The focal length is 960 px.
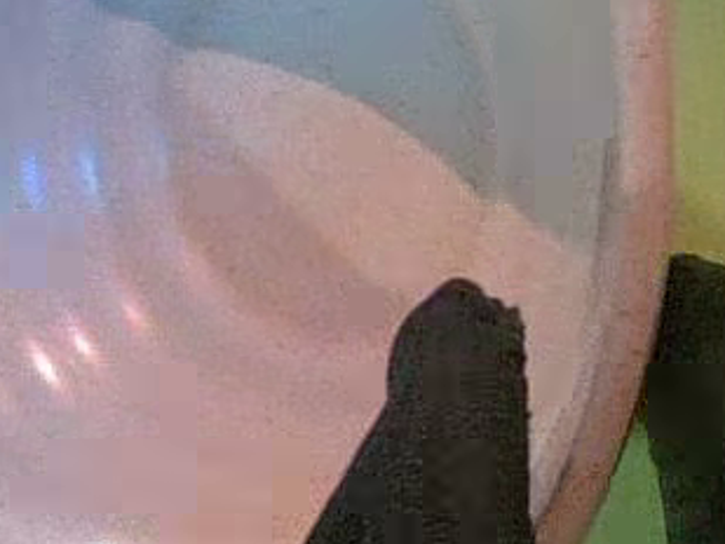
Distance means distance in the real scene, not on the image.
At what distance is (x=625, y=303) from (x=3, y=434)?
134 millimetres

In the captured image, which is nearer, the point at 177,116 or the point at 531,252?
the point at 531,252

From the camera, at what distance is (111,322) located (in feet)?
0.578

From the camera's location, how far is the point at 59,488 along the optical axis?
0.570 feet

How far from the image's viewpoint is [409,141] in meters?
0.135

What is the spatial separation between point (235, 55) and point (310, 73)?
0.016m

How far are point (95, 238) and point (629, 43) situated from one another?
126 mm

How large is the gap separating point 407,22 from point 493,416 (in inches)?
2.97

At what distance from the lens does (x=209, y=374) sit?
0.548 ft

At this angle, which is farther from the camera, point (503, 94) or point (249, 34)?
point (249, 34)

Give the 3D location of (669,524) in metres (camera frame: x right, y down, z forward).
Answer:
(0.026, 0.021, 0.076)

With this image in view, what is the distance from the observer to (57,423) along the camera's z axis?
17.7 cm

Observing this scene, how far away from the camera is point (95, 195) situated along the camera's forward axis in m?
0.173

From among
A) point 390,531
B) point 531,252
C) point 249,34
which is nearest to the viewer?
point 390,531

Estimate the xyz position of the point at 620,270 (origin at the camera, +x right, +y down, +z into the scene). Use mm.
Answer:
(21, 0, 75)

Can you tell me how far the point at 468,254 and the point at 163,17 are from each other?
6.9 centimetres

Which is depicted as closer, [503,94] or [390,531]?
[390,531]

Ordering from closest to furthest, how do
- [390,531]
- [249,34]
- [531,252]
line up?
1. [390,531]
2. [531,252]
3. [249,34]

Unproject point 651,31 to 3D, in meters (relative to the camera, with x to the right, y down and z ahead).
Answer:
(0.021, -0.018, 0.067)

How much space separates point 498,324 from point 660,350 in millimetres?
14

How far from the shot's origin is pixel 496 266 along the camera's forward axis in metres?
0.124

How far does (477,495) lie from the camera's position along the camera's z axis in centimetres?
6.7

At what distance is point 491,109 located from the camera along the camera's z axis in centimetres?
12.4
